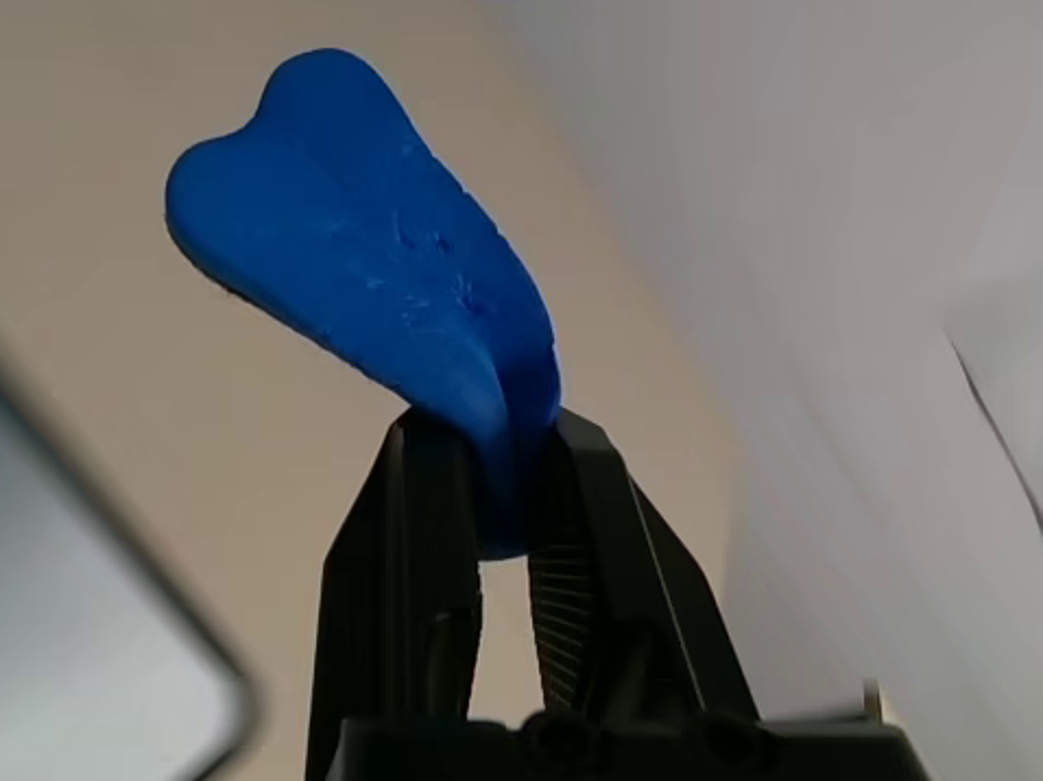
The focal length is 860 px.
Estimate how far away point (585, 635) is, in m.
0.094
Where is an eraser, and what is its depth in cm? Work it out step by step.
Location: (374, 265)
Edges: (244, 127), (548, 431)
Apparent span = sqrt((548 - 244)**2 + (431 - 127)**2) = 430 px
True span ~ 5.9 cm
Distance = focal length * true span / apparent span = 860 * 5.9 / 430 = 11.8 cm
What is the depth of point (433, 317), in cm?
11.6
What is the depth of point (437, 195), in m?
0.120
